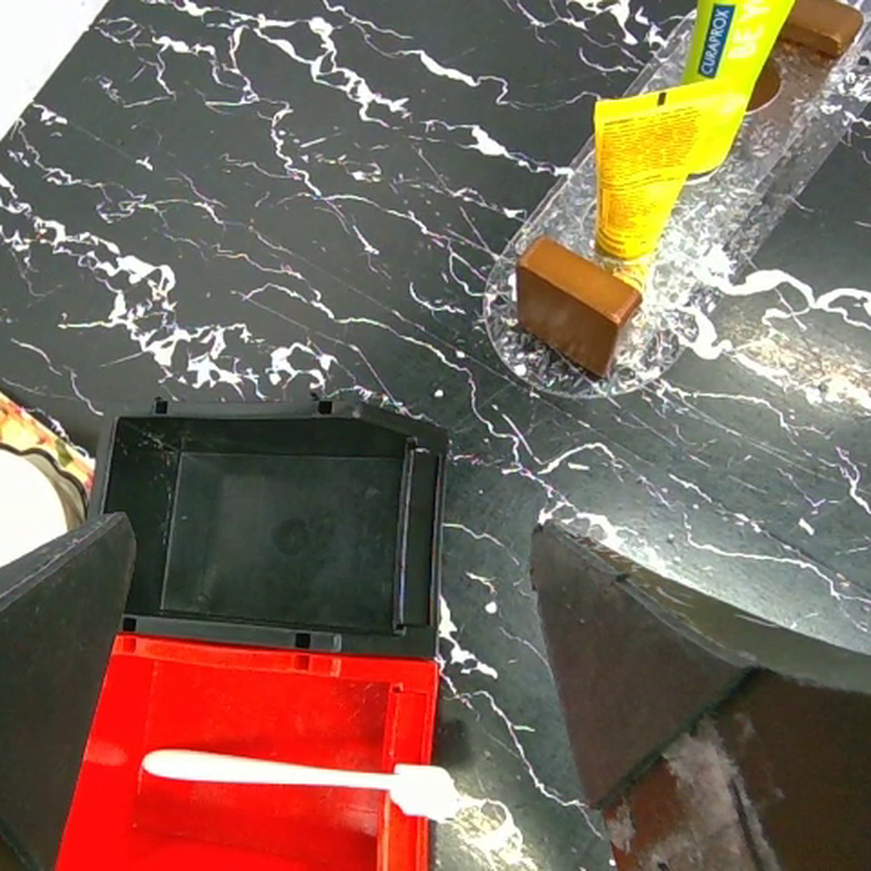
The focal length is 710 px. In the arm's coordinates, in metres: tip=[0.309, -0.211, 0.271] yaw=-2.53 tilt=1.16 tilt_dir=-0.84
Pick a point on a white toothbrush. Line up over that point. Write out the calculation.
White toothbrush: pixel (425, 790)
Going straight down, the gripper lands at: (440, 602)
Error right in the picture ~ -0.006 m
Error up in the picture ~ -0.085 m
Picture right, in the arm's axes = (cos(yaw), sin(yaw)) = (cos(-2.53), sin(-2.53)) = (-0.819, -0.574)
Picture up, in the arm's axes = (-sin(yaw), cos(yaw)) = (0.574, -0.819)
Move = error right * picture right + error up * picture up = -0.006 * (-0.819, -0.574) + (-0.085) * (0.574, -0.819) = (-0.044, 0.073) m
Target = tip + move = (0.309, -0.211) + (-0.044, 0.073) = (0.265, -0.138) m
Length of the move = sqrt((-0.044)**2 + 0.073**2) = 0.085 m
Lined up already (within 0.02 m)? 0.085 >= 0.02, so no
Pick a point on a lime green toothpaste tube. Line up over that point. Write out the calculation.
Lime green toothpaste tube: pixel (735, 35)
Going straight down, the gripper lands at: (440, 602)
Error right in the picture ~ 0.133 m
Error up in the picture ~ 0.205 m
Picture right, in the arm's axes = (cos(yaw), sin(yaw)) = (cos(-2.53), sin(-2.53)) = (-0.819, -0.574)
Picture up, in the arm's axes = (-sin(yaw), cos(yaw)) = (0.574, -0.819)
Move = error right * picture right + error up * picture up = 0.133 * (-0.819, -0.574) + 0.205 * (0.574, -0.819) = (0.009, -0.244) m
Target = tip + move = (0.309, -0.211) + (0.009, -0.244) = (0.318, -0.455) m
Length of the move = sqrt(0.009**2 + (-0.244)**2) = 0.244 m
Lined up already (within 0.02 m)? 0.244 >= 0.02, so no
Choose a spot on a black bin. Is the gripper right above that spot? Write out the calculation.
Black bin: pixel (283, 518)
Going straight down, the gripper lands at: (440, 602)
Error right in the picture ~ -0.094 m
Error up in the picture ~ 0.051 m
Picture right, in the arm's axes = (cos(yaw), sin(yaw)) = (cos(-2.53), sin(-2.53)) = (-0.819, -0.574)
Picture up, in the arm's axes = (-sin(yaw), cos(yaw)) = (0.574, -0.819)
Move = error right * picture right + error up * picture up = -0.094 * (-0.819, -0.574) + 0.051 * (0.574, -0.819) = (0.106, 0.012) m
Target = tip + move = (0.309, -0.211) + (0.106, 0.012) = (0.415, -0.199) m
Length of the move = sqrt(0.106**2 + 0.012**2) = 0.107 m
Lined up (within 0.02 m)? 0.107 >= 0.02, so no
